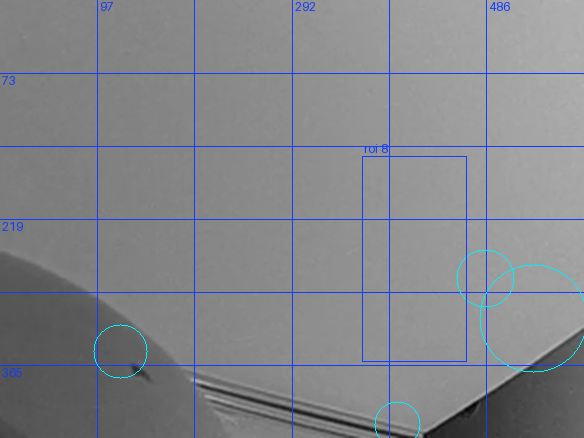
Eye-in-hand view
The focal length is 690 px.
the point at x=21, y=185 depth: 0.666 m
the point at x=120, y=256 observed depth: 0.749 m
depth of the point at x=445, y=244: 0.713 m
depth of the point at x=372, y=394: 0.974 m
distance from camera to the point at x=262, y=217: 0.692 m
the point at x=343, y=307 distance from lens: 0.807 m
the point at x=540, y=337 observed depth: 0.859 m
